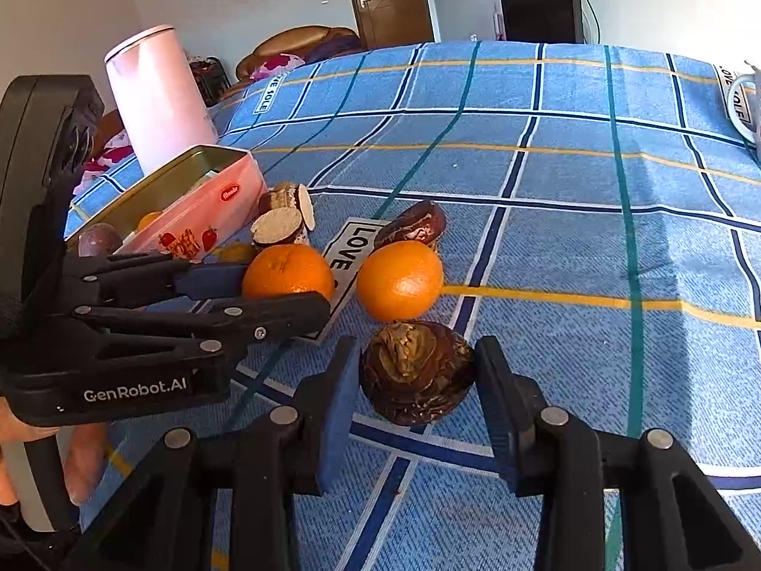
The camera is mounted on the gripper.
Suppose a lens blur is added that grows stronger with distance from the camera. Which of the tall pink kettle or the wrinkled dark brown fruit located at (418, 368) would be less blurred?
1: the wrinkled dark brown fruit
2: the tall pink kettle
1
Does `assert z(the orange located at (402, 278)) >= z(the tall pink kettle)` pass, with z the distance along the camera's optical axis?
1: no
2: yes
1
Which horizontal direction in the image must a gripper holding the orange located at (402, 278) go to deliver it to the tall pink kettle, right or left?
1: right
2: left
2
Pushing it away from the image centre, which direction does the tall pink kettle go: left or right?
1: left
2: right
1
